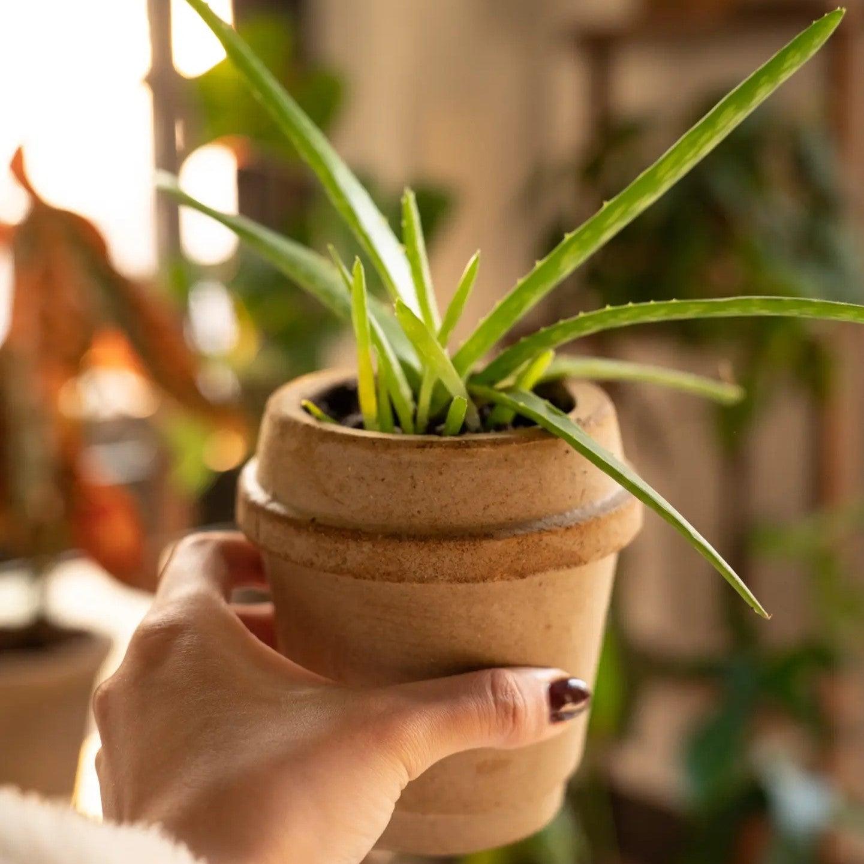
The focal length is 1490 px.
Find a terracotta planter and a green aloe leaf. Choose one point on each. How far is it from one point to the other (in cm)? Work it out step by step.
Terracotta planter: at (442, 580), depth ≈ 33.0 cm
Green aloe leaf: at (646, 189), depth ≈ 33.5 cm
Offset across the image ≈ 9.8 cm
Depth offset = 33.5 − 33.0 = 0.5 cm
Straight-line distance = √(offset across the image² + depth offset²) = √(9.8² + 0.5²) = 9.8 cm
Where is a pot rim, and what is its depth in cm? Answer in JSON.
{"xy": [470, 440], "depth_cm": 33.7}
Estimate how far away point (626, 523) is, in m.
0.351
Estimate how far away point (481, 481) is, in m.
0.334
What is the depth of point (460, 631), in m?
0.342
